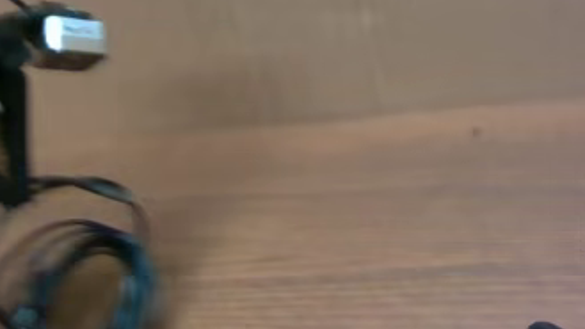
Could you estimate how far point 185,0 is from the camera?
0.658 metres

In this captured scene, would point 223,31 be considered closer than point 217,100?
Yes

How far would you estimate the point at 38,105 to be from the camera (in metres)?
0.810

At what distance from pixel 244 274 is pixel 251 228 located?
0.065 metres

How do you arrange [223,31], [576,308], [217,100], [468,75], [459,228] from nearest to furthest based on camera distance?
[576,308]
[459,228]
[468,75]
[223,31]
[217,100]

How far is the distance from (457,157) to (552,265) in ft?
0.531

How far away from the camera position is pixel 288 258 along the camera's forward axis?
45.4 centimetres

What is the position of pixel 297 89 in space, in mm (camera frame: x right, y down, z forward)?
(5, -86, 666)

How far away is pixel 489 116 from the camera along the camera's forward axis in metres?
0.583

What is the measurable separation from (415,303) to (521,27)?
313mm

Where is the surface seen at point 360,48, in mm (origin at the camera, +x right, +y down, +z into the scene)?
(71, -124, 620)

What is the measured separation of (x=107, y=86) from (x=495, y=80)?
0.478 m

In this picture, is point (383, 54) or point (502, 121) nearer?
point (502, 121)

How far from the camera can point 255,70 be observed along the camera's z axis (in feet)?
2.202

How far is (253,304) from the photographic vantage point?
414mm

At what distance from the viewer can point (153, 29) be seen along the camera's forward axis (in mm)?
689

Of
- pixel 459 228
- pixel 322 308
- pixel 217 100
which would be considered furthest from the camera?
pixel 217 100

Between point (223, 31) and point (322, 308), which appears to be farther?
point (223, 31)

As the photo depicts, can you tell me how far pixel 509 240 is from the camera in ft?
1.360

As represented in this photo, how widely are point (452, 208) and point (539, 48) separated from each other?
208 mm

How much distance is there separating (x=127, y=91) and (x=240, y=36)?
7.46 inches

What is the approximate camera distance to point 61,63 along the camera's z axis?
37.1 centimetres

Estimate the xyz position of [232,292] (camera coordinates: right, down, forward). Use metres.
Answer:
(-0.046, 0.095, 0.434)
